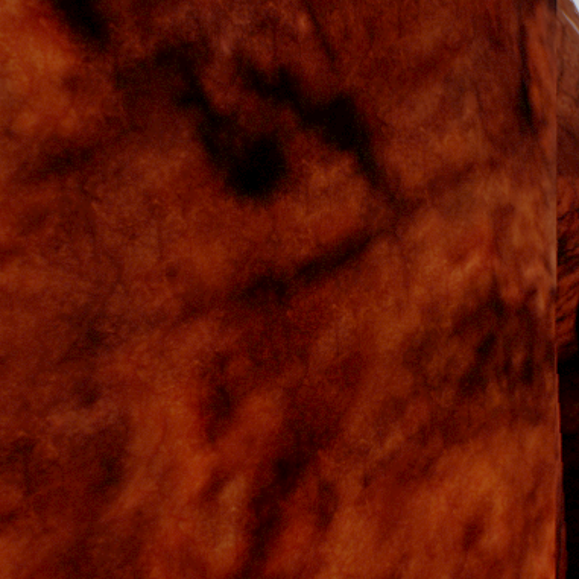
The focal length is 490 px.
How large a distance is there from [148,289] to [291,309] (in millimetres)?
436

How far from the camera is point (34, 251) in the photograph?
4.45 ft

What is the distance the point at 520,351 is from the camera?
2.04m

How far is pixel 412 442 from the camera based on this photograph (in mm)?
1692

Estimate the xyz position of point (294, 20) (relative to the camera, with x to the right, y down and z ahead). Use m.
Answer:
(0.02, -0.83, 1.65)

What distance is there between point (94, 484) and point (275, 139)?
1.16 metres

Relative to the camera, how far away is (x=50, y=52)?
1.41 m

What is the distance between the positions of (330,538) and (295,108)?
4.66 feet

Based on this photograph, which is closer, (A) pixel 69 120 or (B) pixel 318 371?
(A) pixel 69 120

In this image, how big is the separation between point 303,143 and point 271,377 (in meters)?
0.76

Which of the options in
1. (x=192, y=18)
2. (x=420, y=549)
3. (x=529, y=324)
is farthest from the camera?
(x=529, y=324)

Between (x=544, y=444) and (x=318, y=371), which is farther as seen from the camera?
(x=544, y=444)

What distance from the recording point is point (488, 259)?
1883mm

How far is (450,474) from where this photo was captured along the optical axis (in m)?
1.74

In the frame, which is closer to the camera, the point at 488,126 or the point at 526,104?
the point at 488,126

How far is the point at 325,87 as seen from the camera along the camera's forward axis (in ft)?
5.50

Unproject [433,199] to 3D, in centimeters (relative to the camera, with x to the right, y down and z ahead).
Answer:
(53, -32, 179)

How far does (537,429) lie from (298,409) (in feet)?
4.17

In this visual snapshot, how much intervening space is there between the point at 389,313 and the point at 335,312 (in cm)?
21

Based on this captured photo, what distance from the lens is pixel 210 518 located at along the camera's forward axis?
1.44 meters

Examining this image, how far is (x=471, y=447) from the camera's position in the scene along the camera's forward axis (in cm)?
178

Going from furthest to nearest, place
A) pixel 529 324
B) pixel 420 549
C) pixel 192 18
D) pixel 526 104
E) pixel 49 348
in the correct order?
pixel 526 104, pixel 529 324, pixel 420 549, pixel 192 18, pixel 49 348

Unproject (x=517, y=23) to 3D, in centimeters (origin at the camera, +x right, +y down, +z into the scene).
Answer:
(102, -117, 225)
